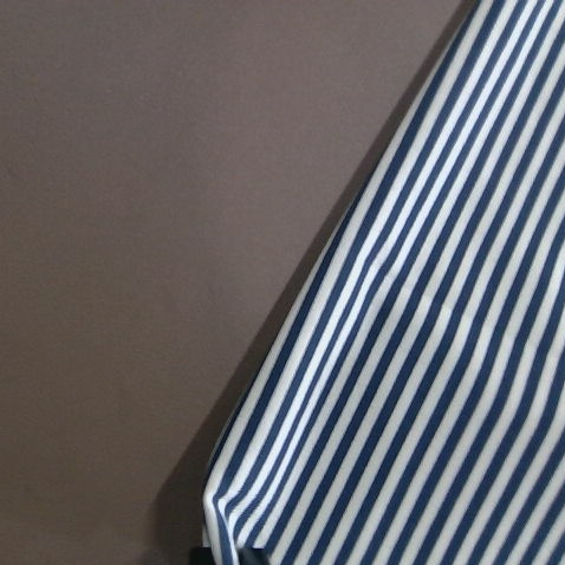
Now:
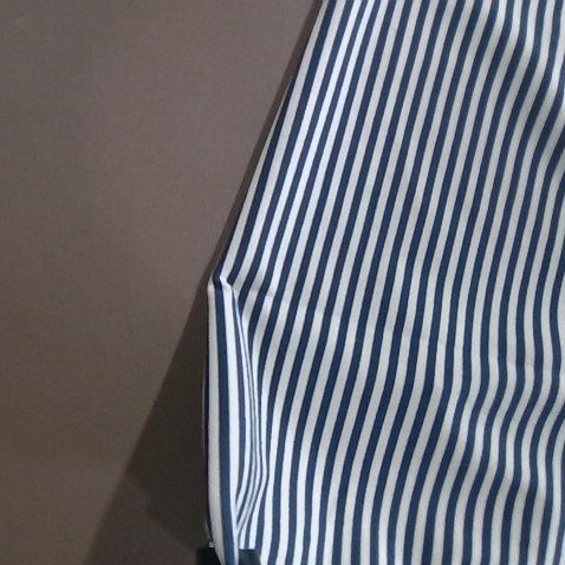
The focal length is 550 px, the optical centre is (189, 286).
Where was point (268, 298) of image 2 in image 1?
[389, 280]
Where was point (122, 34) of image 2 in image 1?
out of view
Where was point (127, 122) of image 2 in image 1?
[252, 43]
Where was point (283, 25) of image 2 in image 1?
out of view
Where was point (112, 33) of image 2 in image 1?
out of view
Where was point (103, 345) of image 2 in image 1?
[178, 301]
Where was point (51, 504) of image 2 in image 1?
[85, 475]
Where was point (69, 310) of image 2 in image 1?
[146, 252]
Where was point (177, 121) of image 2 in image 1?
[313, 52]
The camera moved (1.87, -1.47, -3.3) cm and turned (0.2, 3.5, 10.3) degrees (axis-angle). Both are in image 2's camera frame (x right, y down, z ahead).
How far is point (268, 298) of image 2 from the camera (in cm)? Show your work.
Same point in image 1: (389, 280)
Lens distortion: small
Without the rotation = (389, 280) rotated by (-0.2, -3.5, -10.3) degrees = (348, 250)
Disparity in x = 348 − 268 = 80 px
Pixels from centre = 348 − 189 = 159 px
Depth = (focal length × move right − pixels from centre × move ahead) ÷ disparity = (550 × 1.87 − 159 × (-3.3)) ÷ 80 = (1028.5 − (-524.7)) ÷ 80 = 1553.2 ÷ 80 = 19.4 cm
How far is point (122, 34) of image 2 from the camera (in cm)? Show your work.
Same point in image 1: out of view, so can't triangulate
Depth ≈ 20.5 cm
